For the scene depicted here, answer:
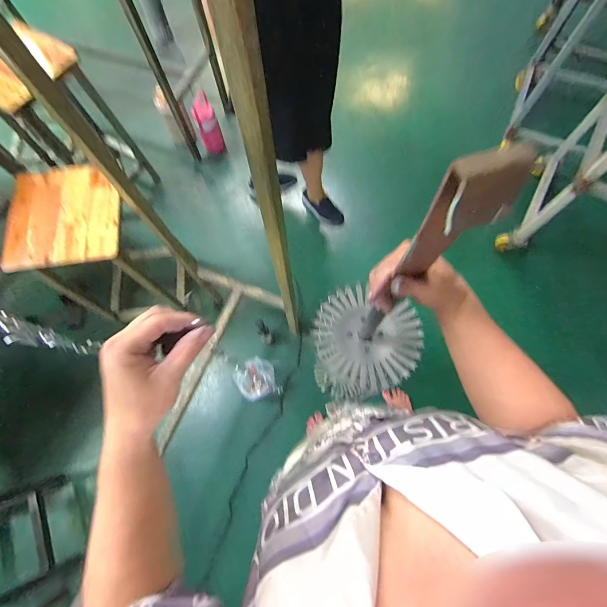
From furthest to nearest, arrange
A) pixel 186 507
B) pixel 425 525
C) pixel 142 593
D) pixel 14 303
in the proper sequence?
pixel 14 303, pixel 186 507, pixel 142 593, pixel 425 525

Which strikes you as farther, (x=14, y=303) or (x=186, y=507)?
(x=14, y=303)

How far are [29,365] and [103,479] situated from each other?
1446 mm

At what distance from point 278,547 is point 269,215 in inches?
17.74

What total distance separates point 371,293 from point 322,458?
0.582 feet

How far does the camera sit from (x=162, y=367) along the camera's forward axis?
0.265 meters

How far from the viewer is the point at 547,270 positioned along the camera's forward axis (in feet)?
4.798

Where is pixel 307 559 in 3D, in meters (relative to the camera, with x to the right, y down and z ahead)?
(0.003, 0.188, 0.233)

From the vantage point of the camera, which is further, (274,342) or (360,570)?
(274,342)

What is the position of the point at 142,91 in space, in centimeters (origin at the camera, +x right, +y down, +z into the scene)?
(-95.8, -126.2, 190.0)

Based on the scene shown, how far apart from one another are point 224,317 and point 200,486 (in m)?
0.652

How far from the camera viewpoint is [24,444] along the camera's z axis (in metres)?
1.240

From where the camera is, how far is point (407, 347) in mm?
601

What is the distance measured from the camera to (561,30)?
63.73 inches

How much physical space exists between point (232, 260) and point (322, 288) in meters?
0.641

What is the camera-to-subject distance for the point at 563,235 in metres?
1.345

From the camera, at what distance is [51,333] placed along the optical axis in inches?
53.86

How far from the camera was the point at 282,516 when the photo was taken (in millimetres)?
288

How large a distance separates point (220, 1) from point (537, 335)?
5.740 ft

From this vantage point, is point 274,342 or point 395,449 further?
point 274,342

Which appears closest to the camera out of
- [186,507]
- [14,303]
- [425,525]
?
[425,525]

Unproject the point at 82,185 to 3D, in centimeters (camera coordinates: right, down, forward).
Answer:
(-59.7, -31.9, 86.0)

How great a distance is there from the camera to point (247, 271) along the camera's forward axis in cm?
183.5
